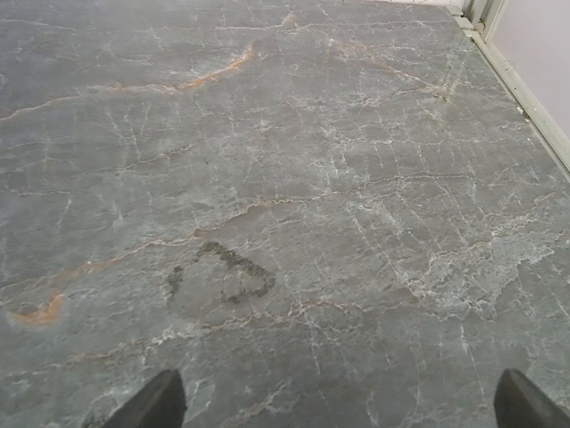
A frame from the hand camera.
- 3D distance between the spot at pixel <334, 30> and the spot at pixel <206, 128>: 16.7 centimeters
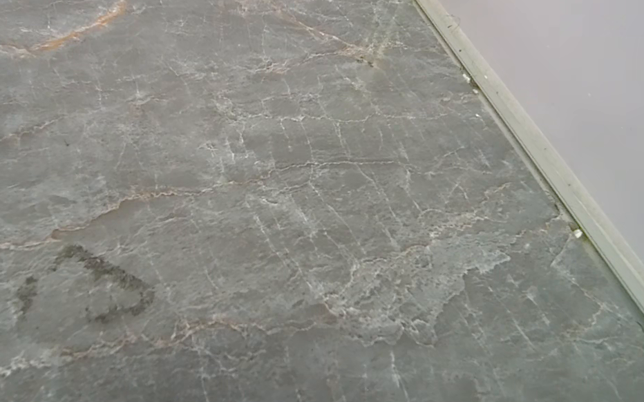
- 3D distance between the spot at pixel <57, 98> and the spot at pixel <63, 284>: 10.1 centimeters
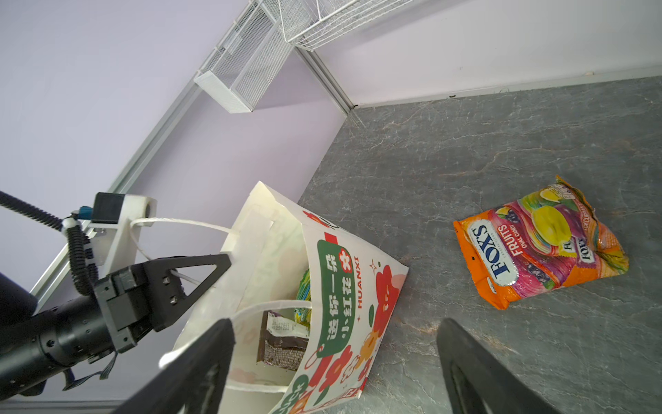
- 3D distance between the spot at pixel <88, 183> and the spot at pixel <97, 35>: 27.4 centimeters
